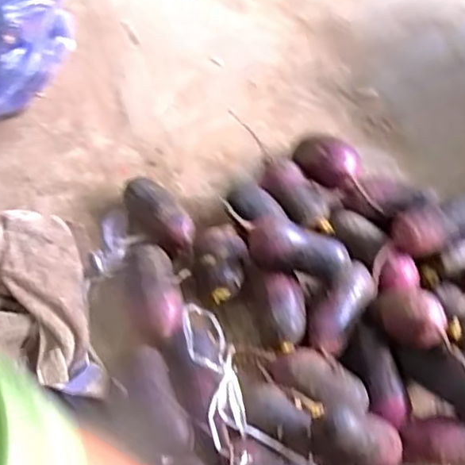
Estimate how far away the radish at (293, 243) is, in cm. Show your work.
Edges: (247, 239), (350, 260)
Real size ≈ 12.6 cm
Size in the image = √((350 − 247)² + (260 − 239)²) = 105 px
Focal length ≈ 620 px
Depth = focal length × real size ÷ size in the image = 620 × 12.6 ÷ 105 = 74.4 cm
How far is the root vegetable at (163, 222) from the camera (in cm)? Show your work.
Edges: (126, 182), (191, 247)
Real size ≈ 12.4 cm
Size in the image = √((191 − 126)² + (247 − 182)²) = 92 px
Depth = focal length × real size ÷ size in the image = 620 × 12.4 ÷ 92 = 83.6 cm
